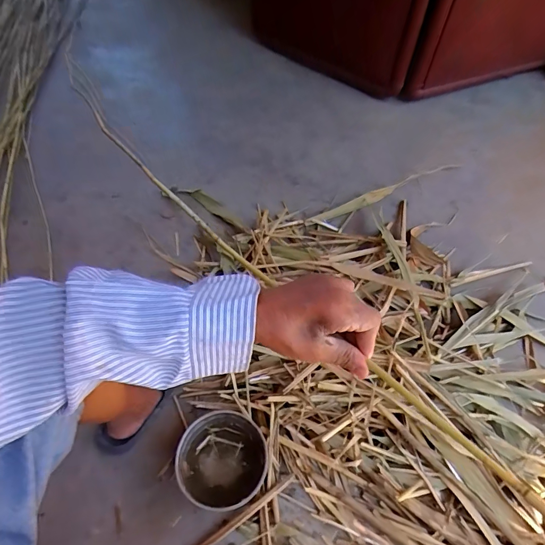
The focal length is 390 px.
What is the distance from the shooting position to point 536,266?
1.02 metres

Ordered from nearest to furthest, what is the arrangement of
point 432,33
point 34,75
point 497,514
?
1. point 497,514
2. point 432,33
3. point 34,75

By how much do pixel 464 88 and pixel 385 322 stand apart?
3.427 feet

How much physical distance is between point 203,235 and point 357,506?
0.70 meters

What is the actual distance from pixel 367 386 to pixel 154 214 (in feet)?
2.35

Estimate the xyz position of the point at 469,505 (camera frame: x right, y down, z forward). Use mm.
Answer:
(351, 416, 688)

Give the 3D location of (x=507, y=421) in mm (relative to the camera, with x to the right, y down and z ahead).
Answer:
(456, 289, 749)

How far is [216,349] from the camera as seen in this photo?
0.34 metres

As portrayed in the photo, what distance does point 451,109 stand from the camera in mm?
1284

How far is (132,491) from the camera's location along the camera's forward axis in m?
0.72

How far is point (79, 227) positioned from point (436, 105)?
1.19 metres

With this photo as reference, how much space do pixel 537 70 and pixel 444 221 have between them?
90.3 centimetres

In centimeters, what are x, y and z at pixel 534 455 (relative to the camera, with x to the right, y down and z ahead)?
(49.9, 34.9, 73.6)

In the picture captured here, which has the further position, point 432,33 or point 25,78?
point 25,78

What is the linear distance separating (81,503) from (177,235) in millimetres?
634

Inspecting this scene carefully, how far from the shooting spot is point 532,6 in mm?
1211

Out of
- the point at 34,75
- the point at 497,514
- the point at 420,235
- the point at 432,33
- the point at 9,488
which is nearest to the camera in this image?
the point at 9,488

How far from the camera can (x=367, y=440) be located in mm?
729

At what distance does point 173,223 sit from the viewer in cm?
104.6

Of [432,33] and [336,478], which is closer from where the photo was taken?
[336,478]

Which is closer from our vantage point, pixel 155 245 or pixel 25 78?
pixel 155 245

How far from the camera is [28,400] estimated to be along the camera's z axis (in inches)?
11.95

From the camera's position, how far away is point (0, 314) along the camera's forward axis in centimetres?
29.0
